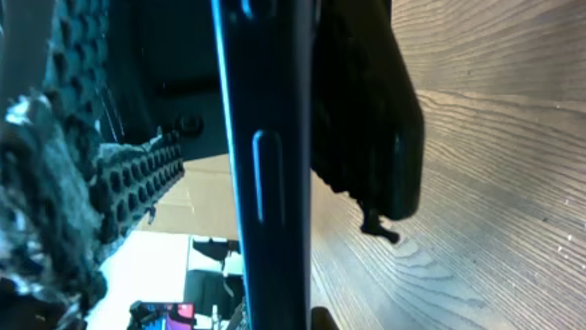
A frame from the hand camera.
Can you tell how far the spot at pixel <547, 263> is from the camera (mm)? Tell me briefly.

In this image, the depth of the spot at pixel <547, 263> is roughly 283 millimeters.

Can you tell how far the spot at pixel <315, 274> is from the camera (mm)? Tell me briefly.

In this image, the depth of the spot at pixel <315, 274> is roughly 785 millimeters.

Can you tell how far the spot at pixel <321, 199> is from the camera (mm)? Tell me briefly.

In this image, the depth of the spot at pixel <321, 199> is roughly 787 millimeters.

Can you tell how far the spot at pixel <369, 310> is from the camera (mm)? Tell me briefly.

In this image, the depth of the spot at pixel <369, 310> is roughly 543 millimeters.

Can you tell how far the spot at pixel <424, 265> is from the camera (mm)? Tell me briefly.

In this image, the depth of the spot at pixel <424, 265> is roughly 430 millimeters.

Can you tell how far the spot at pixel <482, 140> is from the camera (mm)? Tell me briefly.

In this image, the depth of the spot at pixel <482, 140> is roughly 360 millimeters.

